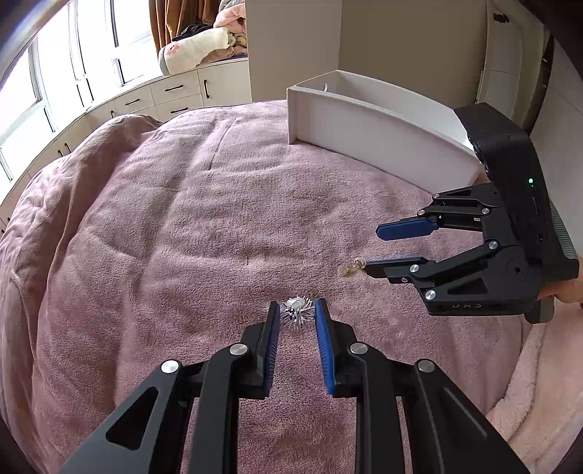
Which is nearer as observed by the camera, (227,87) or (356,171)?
(356,171)

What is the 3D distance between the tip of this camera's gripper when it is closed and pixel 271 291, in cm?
7.6

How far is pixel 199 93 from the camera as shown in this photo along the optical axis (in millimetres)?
1025

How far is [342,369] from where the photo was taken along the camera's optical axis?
0.238 ft

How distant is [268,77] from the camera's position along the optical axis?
2.436ft

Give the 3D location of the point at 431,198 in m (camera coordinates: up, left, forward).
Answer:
(0.075, -0.193, 0.265)

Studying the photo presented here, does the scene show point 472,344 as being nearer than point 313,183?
Yes

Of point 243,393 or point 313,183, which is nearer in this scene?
point 243,393

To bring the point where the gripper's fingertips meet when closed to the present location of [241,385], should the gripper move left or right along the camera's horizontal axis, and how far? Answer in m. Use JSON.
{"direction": "left", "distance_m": 0.018}

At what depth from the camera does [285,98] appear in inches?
32.94

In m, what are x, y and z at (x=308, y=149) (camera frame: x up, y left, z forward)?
(0.158, -0.023, 0.320)

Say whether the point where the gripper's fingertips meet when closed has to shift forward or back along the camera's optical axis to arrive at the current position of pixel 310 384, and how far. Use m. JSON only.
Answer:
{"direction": "forward", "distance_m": 0.027}

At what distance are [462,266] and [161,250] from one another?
0.934ft

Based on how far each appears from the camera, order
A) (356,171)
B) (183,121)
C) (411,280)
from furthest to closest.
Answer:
(183,121) > (356,171) > (411,280)

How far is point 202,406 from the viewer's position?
51 millimetres

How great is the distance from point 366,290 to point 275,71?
964 mm

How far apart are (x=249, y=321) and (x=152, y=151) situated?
349 mm

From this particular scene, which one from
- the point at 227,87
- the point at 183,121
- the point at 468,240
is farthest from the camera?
the point at 227,87

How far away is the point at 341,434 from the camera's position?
133mm

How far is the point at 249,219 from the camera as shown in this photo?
0.252 meters

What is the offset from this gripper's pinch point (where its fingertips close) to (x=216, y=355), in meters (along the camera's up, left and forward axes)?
(-0.004, 0.029, -0.057)

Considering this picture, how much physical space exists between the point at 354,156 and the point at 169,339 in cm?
33.3

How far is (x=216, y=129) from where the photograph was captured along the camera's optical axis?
0.372 meters

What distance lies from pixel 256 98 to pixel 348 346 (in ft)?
3.487

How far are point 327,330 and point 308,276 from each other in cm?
12.1

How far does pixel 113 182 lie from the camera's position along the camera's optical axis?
0.274 meters

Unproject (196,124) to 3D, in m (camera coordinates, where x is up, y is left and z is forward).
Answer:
(0.267, 0.203, 0.383)
